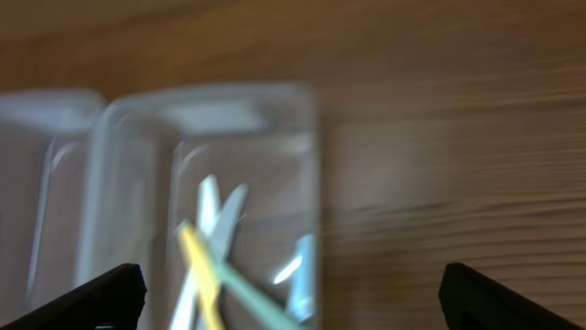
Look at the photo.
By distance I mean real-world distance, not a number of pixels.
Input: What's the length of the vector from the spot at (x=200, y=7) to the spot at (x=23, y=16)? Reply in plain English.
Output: 29.0 cm or so.
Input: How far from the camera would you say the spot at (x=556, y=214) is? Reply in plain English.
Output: 26.2 cm, roughly.
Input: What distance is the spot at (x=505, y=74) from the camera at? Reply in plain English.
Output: Its depth is about 28.7 cm.
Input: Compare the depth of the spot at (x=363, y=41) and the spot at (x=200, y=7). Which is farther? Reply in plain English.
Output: The spot at (x=200, y=7).
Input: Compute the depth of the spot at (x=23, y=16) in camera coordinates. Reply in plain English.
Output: The camera is 44.5 cm from the spot at (x=23, y=16).
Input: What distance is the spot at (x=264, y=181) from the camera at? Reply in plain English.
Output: Around 32.4 cm.
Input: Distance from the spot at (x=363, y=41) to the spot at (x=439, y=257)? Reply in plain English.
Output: Straight line: 22.1 cm.
